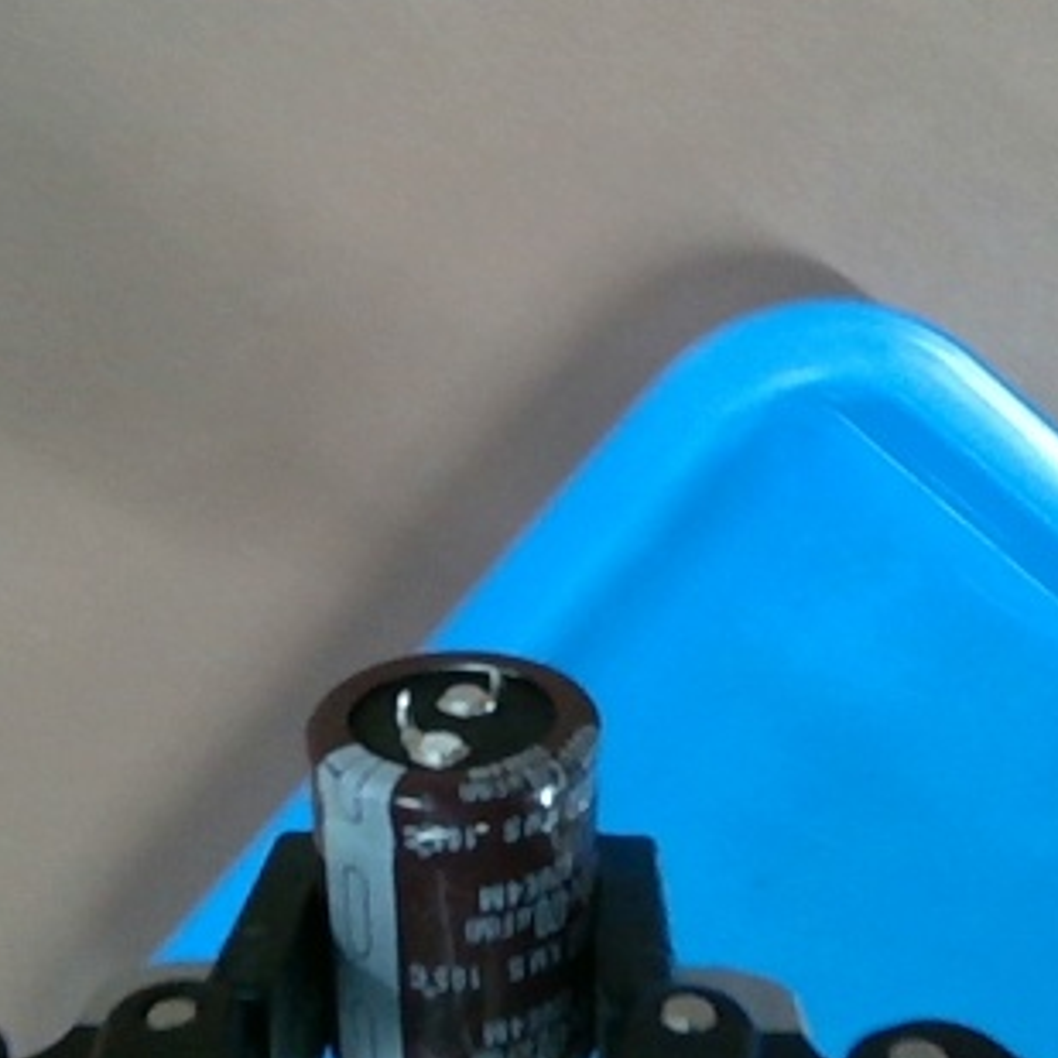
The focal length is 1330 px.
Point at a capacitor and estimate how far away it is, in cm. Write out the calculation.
Location: (453, 758)
Edge pixels: (333, 929), (590, 929)
Apparent size = 590 − 333 = 257 px
Real size ≈ 2.7 cm
Depth = focal length × real size ÷ apparent size = 1330 × 2.7 ÷ 257 = 14.0 cm
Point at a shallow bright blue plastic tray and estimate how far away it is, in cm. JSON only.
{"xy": [963, 751], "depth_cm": 27.1}
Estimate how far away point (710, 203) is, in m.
0.25
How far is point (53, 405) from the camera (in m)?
0.26
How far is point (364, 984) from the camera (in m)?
0.14
